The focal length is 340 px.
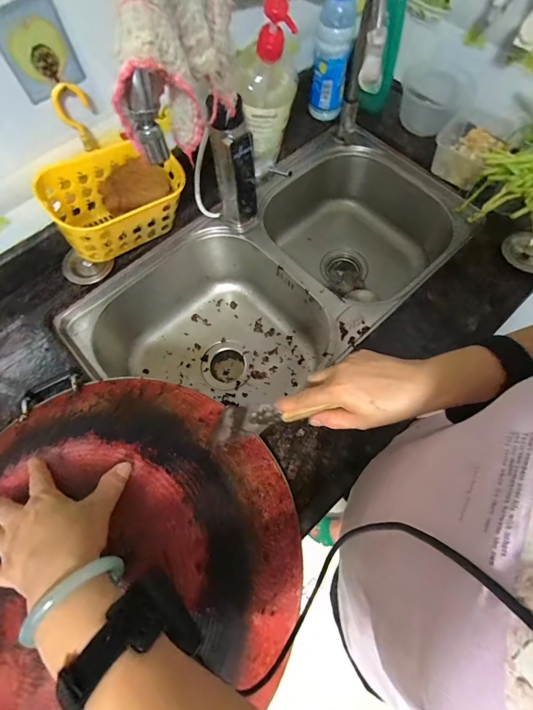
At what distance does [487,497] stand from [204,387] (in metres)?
0.60

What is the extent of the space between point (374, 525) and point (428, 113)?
0.80 m

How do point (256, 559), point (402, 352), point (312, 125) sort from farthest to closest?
1. point (312, 125)
2. point (402, 352)
3. point (256, 559)

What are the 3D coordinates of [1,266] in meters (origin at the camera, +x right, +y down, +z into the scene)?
(-0.422, -0.141, 0.540)

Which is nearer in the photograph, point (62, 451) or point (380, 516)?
point (380, 516)

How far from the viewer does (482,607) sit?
0.16m

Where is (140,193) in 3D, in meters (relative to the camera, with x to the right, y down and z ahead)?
(-0.196, -0.253, 0.530)

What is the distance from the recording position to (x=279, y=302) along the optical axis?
0.76 m

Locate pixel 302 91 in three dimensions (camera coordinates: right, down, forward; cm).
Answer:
(7.5, -54.6, 70.2)

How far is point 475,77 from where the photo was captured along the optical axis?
2.314ft

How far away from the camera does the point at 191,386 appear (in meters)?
0.73

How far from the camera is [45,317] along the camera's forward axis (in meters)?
0.56

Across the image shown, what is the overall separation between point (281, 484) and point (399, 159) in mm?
713

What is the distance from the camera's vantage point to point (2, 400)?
0.52 m

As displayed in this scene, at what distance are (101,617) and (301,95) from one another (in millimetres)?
881

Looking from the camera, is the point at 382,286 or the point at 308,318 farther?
the point at 382,286

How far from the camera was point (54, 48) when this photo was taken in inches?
16.12

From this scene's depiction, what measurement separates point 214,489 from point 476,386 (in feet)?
0.92

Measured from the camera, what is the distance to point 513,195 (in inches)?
21.69

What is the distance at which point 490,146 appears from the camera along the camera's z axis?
0.65 meters

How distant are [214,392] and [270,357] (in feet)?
0.47

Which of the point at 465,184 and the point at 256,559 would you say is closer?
the point at 256,559

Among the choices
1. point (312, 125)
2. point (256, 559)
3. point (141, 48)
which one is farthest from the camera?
point (312, 125)
